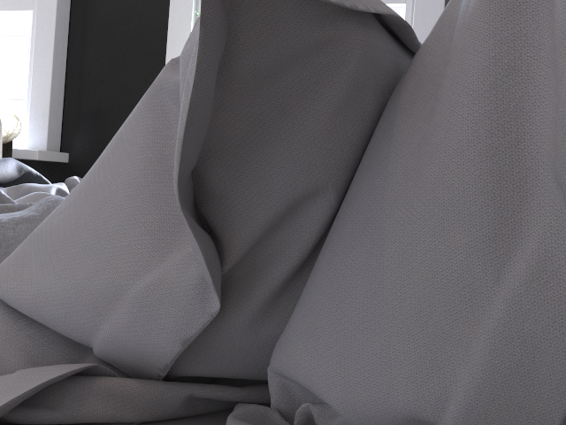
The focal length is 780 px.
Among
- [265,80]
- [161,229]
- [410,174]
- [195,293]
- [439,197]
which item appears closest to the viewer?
[439,197]

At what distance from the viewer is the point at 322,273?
605 millimetres

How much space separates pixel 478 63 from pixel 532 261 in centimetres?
13

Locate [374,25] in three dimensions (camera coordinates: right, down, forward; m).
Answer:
(0.07, -0.15, 0.62)

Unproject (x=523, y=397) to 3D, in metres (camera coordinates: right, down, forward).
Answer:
(0.15, 0.11, 0.47)

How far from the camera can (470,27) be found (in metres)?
0.52

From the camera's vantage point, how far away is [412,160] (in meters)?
0.55

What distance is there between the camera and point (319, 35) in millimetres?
579

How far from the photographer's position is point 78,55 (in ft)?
18.6

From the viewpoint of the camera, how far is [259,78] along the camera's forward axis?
593 mm

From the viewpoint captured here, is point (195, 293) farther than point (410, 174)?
Yes

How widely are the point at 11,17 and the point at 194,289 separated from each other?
5.79 metres

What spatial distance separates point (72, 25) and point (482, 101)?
5578mm

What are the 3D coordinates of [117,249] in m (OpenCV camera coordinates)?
(-0.14, 0.03, 0.68)

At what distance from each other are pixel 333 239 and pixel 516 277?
0.17 m

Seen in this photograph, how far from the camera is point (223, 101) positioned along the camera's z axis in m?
0.60

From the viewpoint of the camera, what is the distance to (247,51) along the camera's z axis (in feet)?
1.87

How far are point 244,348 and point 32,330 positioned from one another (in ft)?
0.69

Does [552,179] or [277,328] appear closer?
[552,179]

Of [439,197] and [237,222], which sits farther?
[237,222]

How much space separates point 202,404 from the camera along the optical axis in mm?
715

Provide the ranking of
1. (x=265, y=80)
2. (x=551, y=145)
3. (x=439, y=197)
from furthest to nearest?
(x=265, y=80) > (x=439, y=197) > (x=551, y=145)

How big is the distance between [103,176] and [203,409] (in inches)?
9.2
